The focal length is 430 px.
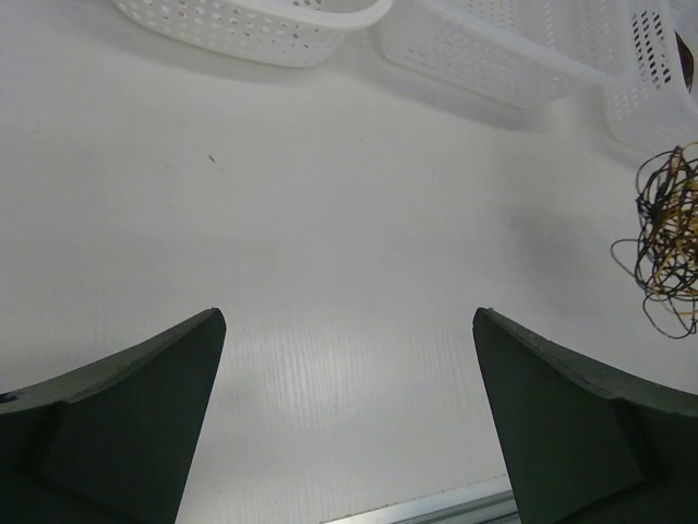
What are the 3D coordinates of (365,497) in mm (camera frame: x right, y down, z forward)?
(10, 170, 317)

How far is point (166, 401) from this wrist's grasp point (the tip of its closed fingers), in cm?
6.5

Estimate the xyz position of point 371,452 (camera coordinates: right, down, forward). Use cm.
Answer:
(1.5, 14.0, 32.6)

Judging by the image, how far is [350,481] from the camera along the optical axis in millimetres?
315

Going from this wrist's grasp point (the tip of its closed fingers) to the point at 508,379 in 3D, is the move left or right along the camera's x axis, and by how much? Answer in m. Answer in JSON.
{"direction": "right", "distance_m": 0.045}

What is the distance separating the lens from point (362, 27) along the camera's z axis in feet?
1.027

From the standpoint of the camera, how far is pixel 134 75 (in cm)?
32.4

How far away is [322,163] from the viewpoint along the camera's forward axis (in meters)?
0.368

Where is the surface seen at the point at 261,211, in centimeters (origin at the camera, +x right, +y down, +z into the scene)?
(-7.1, -4.5, 33.7)

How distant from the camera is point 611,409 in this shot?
7.1 centimetres

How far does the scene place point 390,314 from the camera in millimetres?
359

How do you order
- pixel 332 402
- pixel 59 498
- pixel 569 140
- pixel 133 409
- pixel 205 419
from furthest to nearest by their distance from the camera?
pixel 569 140 → pixel 332 402 → pixel 205 419 → pixel 133 409 → pixel 59 498

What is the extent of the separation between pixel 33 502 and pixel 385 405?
29.3cm

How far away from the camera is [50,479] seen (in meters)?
0.066

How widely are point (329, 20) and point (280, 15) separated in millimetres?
36

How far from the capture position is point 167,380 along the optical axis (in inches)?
4.15

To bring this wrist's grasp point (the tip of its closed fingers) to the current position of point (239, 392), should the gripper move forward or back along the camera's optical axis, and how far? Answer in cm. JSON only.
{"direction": "forward", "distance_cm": 15.0}

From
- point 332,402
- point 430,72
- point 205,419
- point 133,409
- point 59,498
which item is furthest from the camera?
point 430,72

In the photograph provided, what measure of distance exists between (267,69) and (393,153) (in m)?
0.133

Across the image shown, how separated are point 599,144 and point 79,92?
1.813 ft

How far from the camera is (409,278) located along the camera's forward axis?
37.5 cm

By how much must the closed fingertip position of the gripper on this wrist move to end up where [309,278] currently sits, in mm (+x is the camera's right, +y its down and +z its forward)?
(-32, -9, 189)

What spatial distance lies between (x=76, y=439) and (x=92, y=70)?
0.333 m

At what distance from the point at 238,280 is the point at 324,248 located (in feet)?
0.244

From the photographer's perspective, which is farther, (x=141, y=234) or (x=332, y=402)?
(x=332, y=402)

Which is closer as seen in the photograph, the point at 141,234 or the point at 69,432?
the point at 69,432

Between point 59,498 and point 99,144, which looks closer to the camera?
point 59,498
